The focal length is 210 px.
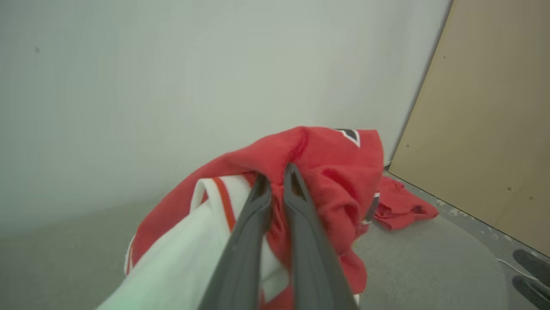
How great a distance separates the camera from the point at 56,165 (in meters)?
0.402

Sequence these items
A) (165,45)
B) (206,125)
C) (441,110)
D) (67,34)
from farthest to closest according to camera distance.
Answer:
(441,110) → (206,125) → (165,45) → (67,34)

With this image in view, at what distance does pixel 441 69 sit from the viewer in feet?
3.414

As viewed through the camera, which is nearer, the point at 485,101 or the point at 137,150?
the point at 137,150

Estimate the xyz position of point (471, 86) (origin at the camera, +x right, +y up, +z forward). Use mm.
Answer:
(953, 379, 966)

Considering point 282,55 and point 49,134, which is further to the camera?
point 282,55

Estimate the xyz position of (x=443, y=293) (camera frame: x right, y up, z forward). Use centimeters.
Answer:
(26.0, -19.8, 30.7)

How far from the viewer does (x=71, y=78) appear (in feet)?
1.202

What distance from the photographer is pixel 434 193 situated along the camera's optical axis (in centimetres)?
117.9

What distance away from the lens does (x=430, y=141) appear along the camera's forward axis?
1150 mm

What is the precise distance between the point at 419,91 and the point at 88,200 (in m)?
1.520

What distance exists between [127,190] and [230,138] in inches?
11.47

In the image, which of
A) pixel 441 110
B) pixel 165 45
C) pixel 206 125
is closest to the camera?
pixel 165 45

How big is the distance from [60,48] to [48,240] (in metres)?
0.321

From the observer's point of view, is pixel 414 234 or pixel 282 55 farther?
pixel 282 55

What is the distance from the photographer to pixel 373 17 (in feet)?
2.446

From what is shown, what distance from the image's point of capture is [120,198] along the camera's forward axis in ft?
1.641

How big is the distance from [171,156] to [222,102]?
7.54 inches

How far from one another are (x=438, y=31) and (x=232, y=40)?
1.180m

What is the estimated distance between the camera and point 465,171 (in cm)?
105.5

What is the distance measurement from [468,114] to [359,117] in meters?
0.577

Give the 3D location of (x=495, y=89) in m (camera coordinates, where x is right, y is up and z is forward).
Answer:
(1.015, 0.346, 0.903)

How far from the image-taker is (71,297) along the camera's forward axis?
219 mm
